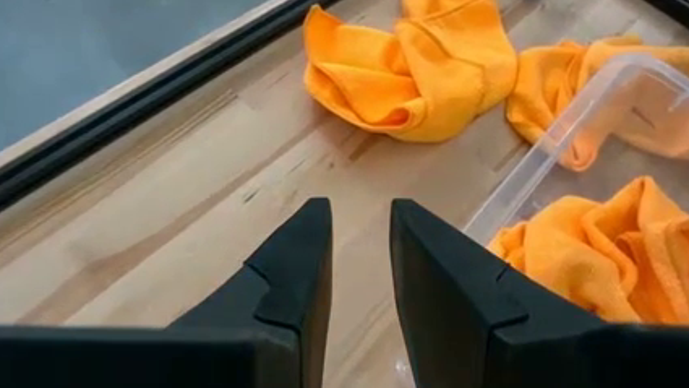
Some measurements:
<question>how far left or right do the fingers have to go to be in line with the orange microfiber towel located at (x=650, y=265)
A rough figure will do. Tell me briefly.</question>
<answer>About 0.20 m to the right.</answer>
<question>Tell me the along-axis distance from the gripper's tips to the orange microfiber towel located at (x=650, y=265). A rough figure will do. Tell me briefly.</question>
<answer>0.19 m in the pointing direction.</answer>
